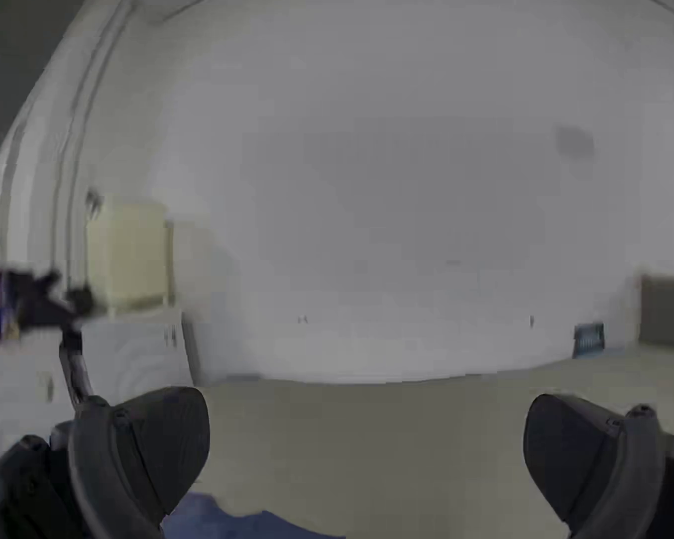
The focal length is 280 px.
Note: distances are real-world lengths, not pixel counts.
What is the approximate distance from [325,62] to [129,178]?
1.41 m

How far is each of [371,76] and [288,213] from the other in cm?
73.5

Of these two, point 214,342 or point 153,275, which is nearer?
point 153,275

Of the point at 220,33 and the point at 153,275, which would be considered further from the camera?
the point at 220,33

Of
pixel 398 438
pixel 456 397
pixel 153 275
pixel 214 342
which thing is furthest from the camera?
pixel 214 342

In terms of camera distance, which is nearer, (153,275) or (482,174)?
(482,174)

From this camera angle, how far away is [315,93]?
116.1cm

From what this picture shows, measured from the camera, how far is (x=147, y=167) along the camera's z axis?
1.45 metres

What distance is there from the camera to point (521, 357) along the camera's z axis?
0.95 m

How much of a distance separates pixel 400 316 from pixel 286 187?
0.73 meters

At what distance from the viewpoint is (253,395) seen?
108.5 cm

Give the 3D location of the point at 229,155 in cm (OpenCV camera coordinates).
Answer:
(-54.9, -56.1, 128.2)

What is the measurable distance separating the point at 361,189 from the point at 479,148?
519mm

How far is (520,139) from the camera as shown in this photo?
92.4 cm

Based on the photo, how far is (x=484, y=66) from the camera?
3.072 ft

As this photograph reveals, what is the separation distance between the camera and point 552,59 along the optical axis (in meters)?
0.82

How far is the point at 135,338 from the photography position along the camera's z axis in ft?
2.92

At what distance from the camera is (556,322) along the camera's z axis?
2.998ft

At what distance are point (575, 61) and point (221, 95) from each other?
187.6cm

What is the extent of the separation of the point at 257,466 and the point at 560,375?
98.6 cm

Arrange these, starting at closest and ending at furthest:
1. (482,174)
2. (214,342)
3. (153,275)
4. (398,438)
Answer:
(398,438)
(482,174)
(153,275)
(214,342)

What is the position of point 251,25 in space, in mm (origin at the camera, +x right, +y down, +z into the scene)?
(-588, -1497, 1277)

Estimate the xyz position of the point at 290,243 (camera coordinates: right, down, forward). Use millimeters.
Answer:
(-201, -110, 1203)
